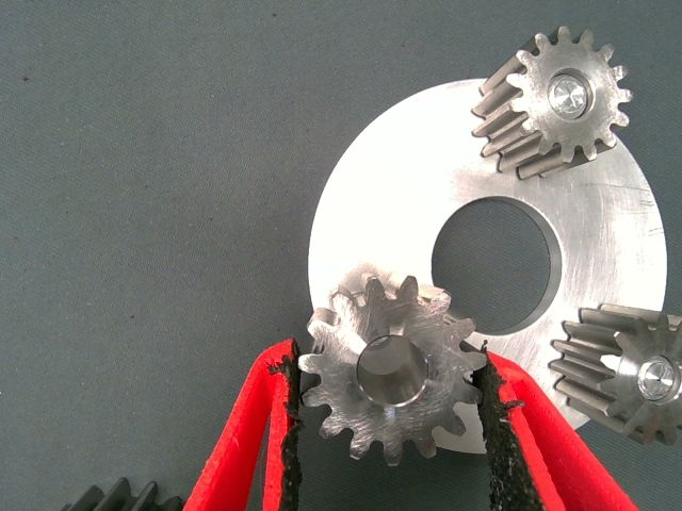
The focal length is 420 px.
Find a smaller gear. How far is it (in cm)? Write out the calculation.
Pixel: (390, 378)
Edge pixels: (377, 439), (408, 278)
Span in pixels = √((408 − 377)² + (439 − 278)²) = 164 px
Real span ≈ 3.5 cm
Depth = focal length × real span / span in pixels = 420 × 3.5 / 164 = 9.0 cm
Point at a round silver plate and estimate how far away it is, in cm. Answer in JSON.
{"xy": [372, 212], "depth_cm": 14.8}
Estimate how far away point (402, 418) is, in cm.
8.8
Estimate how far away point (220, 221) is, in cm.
14.8
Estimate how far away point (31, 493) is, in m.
0.141
